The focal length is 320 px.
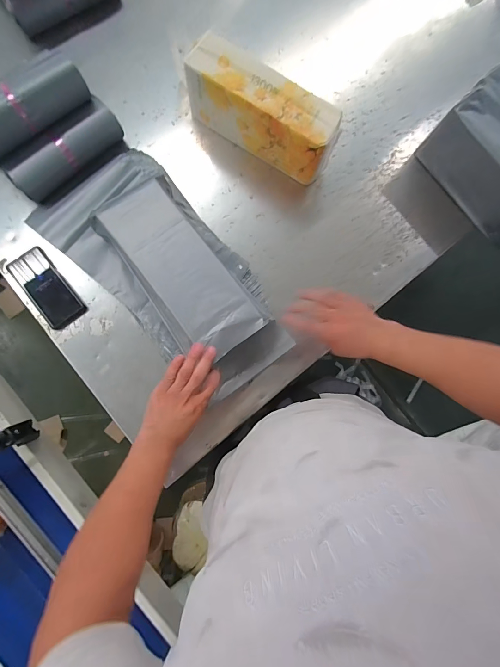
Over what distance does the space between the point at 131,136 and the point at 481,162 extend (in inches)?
29.08

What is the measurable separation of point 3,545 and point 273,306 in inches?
32.25

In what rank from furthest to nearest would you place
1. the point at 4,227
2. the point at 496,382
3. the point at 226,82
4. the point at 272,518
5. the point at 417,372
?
the point at 4,227, the point at 226,82, the point at 417,372, the point at 496,382, the point at 272,518

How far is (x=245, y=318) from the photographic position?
0.573m

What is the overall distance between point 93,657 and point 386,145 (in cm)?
97.7

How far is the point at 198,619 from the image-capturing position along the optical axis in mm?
245

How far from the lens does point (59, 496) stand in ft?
2.518

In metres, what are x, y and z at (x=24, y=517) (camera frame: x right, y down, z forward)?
(-0.498, 0.407, 0.711)

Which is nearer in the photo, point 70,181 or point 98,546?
point 98,546

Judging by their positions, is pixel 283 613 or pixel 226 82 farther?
pixel 226 82

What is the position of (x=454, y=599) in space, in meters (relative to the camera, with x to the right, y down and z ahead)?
(0.108, 0.141, 0.170)

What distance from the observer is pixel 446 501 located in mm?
218

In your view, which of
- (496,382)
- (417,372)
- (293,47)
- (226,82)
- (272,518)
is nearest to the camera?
(272,518)

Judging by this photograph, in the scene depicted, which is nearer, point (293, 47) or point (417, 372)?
point (417, 372)

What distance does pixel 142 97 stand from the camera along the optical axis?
737mm

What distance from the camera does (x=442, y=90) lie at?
0.779 metres

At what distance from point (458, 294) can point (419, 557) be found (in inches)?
53.03

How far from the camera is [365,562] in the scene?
208 mm

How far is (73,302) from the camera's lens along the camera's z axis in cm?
65.3

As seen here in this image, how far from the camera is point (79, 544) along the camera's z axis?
1.263 feet

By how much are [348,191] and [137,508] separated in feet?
2.391

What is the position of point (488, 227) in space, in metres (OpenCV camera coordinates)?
(0.522, -0.233, 0.706)

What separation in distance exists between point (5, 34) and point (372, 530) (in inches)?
47.52
